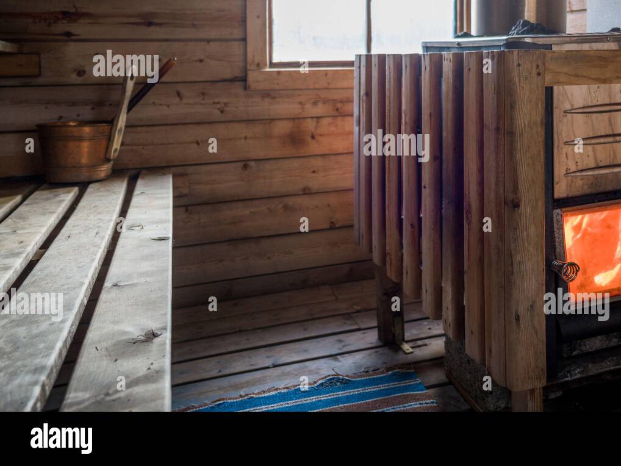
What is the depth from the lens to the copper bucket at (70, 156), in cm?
238.5
